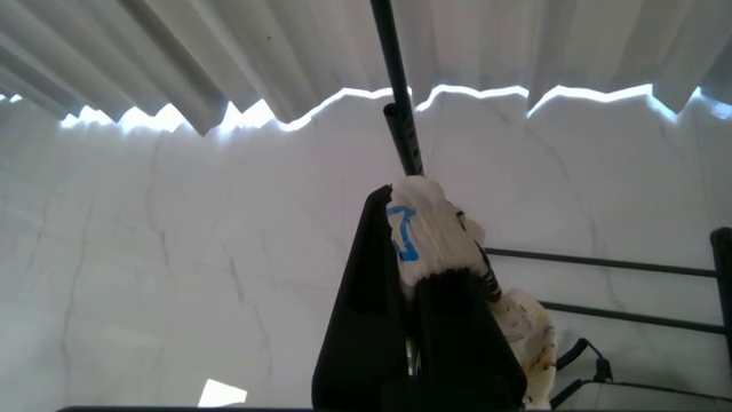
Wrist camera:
which farther the spot at pixel [82, 379] or the spot at pixel [68, 174]: spot at pixel [68, 174]
the spot at pixel [591, 161] depth (centimeters): 117
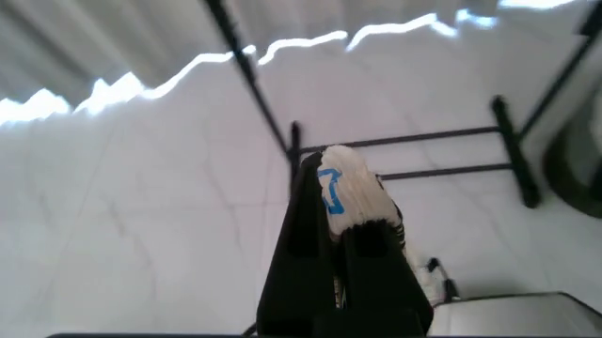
which farther the spot at pixel [521, 71] or the spot at pixel [453, 311]: spot at pixel [521, 71]
the spot at pixel [245, 240] depth (centimeters): 101
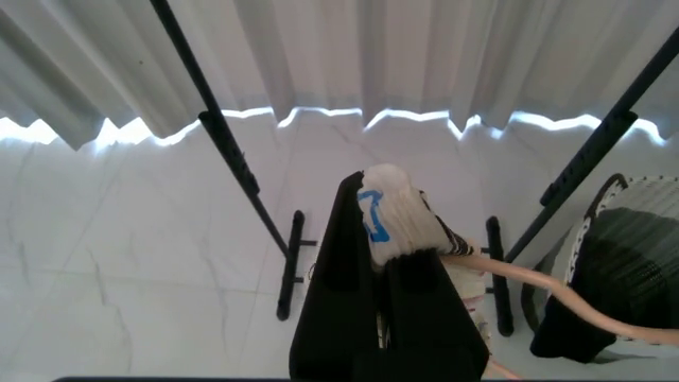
which farther the spot at pixel [298, 258] or the spot at pixel [305, 107]: spot at pixel [305, 107]
the spot at pixel [523, 297] depth (centimeters): 107
